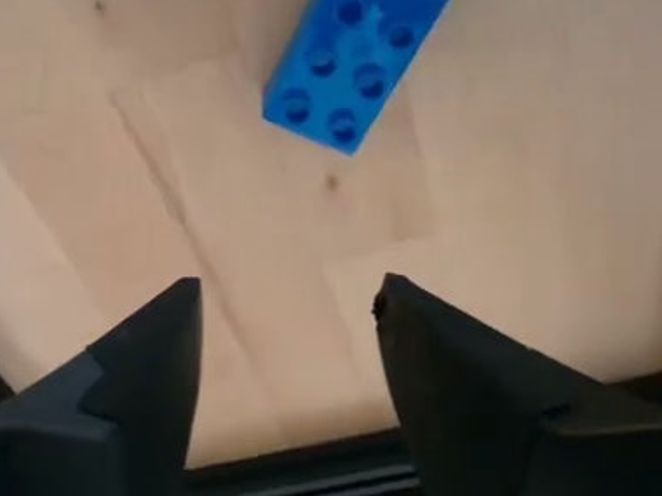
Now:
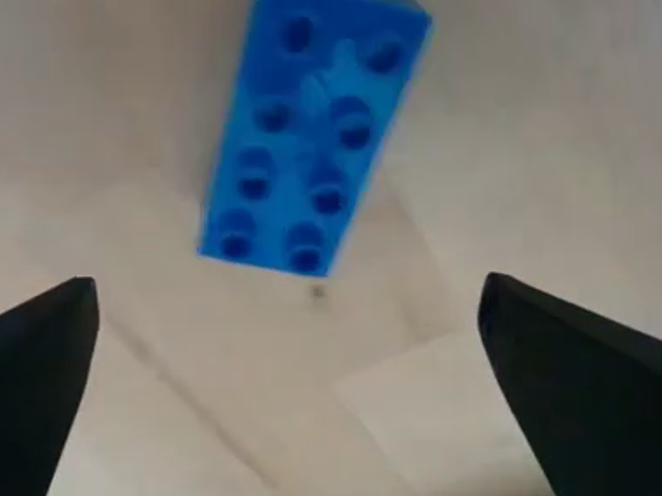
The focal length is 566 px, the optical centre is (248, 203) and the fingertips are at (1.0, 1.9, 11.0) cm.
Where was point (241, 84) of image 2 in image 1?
out of view
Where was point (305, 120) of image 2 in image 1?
[371, 20]
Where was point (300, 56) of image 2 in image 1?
out of view
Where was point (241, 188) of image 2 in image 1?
[311, 66]
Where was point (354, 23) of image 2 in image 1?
out of view
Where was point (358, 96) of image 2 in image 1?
[408, 12]
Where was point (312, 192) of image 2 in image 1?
[361, 78]
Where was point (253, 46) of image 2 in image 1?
out of view
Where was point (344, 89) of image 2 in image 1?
[399, 5]
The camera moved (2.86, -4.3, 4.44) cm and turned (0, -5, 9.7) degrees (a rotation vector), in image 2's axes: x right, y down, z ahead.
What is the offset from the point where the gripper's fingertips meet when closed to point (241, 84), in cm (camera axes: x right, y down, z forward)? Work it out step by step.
Same point in image 1: out of view, so can't triangulate
Estimated depth ≈ 11.9 cm
Right of the camera = (x - centre x) · depth / focal length = (241 - 248) · 11.9 / 566 = -0.1 cm
Down from the camera = (y - centre y) · depth / focal length = (84 - 203) · 11.9 / 566 = -2.5 cm
Offset = (right, down, depth) - fingertips = (-0.1, -2.5, 11.9) - (1.0, 1.9, 11.0) = (-1.1, -4.4, 0.9) cm
If I closed now, would that point be between the fingertips? no
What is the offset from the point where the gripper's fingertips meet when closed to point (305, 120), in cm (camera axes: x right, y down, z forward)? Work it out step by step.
Same point in image 1: (371, 20)
Lens distortion: small
Without the rotation = (371, 20) rotated by (0, 5, -9.7) degrees = (390, -6)
Shift in y = -6 - 120 = -126 px
Pixels from centre = -6 - 203 = -209 px
Depth = (focal length · move down - pixels from centre · move ahead) / shift = (566 · (-4.3) - (-209) · 4.44) / (-126) = (-2433.8 - (-927.96)) / (-126) = -1505.84 / (-126) = 12.0 cm
Right of the camera = (x - centre x) · depth / focal length = (305 - 248) · 12.0 / 566 = 1.2 cm
Down from the camera = (y - centre y) · depth / focal length = (120 - 203) · 12.0 / 566 = -1.8 cm
Offset = (right, down, depth) - fingertips = (1.2, -1.8, 12.0) - (1.0, 1.9, 11.0) = (0.2, -3.7, 1.0) cm
If I closed now, would that point be between the fingertips? no
